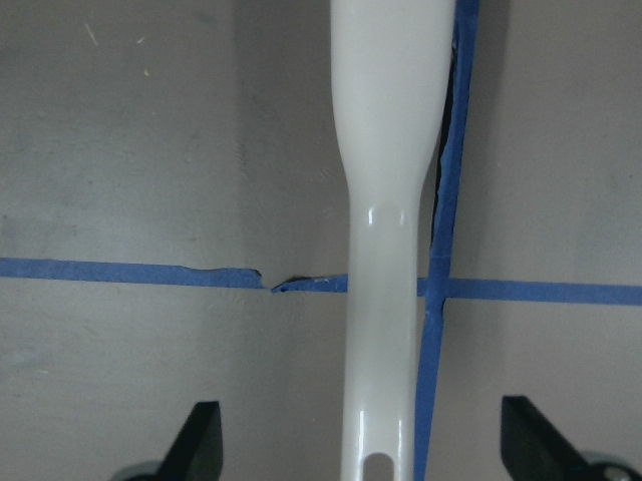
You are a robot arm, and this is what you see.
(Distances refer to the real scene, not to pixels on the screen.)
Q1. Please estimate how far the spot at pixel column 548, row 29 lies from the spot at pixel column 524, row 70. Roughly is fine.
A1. approximately 2 cm

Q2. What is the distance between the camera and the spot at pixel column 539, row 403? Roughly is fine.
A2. approximately 24 cm

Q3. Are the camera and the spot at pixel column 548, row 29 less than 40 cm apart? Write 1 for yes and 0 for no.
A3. 1

